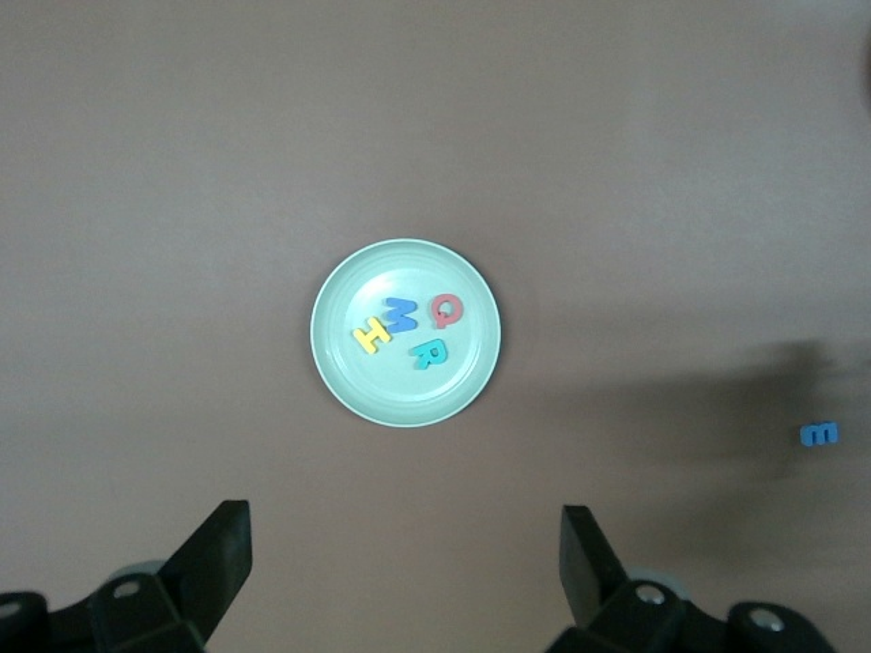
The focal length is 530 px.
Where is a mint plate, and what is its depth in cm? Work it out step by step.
Pixel: (369, 381)
Edges: (338, 265), (473, 400)
Apparent size = sqrt((473 - 338)^2 + (400 - 265)^2) = 191 px
Real size ≈ 20.1 cm
Distance = focal length * real size / apparent size = 530 * 20.1 / 191 = 55.8 cm
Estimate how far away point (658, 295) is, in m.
0.57
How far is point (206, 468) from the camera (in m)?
0.60
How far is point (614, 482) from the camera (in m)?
0.60
